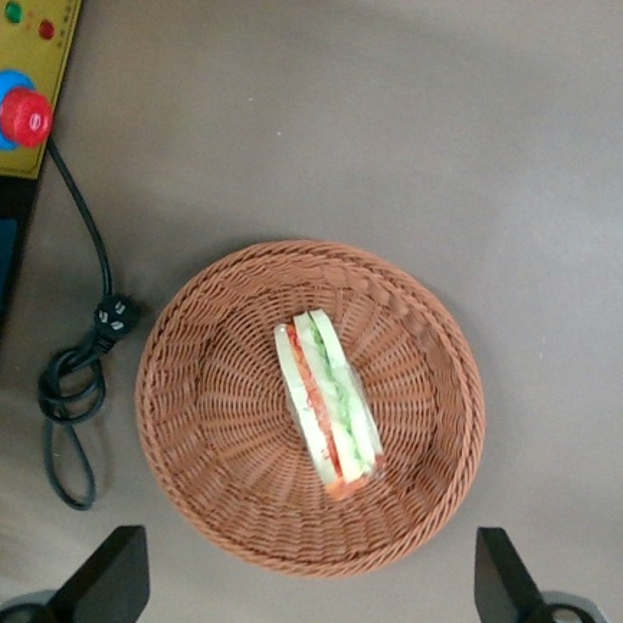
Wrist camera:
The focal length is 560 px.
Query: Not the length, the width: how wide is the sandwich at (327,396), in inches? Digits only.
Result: 2.2
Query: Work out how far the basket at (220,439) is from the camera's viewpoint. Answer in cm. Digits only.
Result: 51.8
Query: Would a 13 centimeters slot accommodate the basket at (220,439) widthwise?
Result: no
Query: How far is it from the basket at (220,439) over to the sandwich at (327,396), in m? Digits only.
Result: 0.149
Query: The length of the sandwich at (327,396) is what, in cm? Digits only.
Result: 14.9
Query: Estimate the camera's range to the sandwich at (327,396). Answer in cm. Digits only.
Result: 42.3
